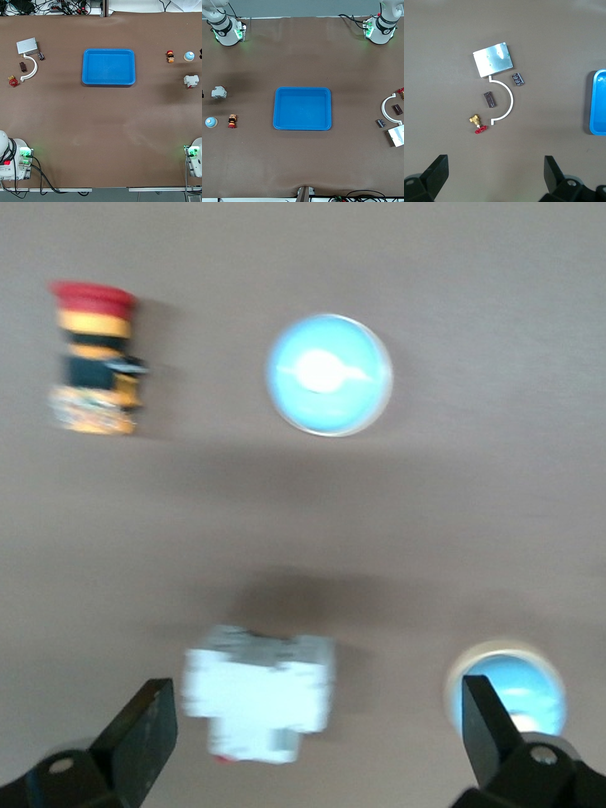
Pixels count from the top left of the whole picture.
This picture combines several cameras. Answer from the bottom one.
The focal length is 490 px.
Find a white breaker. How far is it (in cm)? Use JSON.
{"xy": [260, 687], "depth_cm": 27.4}
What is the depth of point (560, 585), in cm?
28.0
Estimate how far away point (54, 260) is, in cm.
27.5
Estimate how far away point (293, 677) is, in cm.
27.0
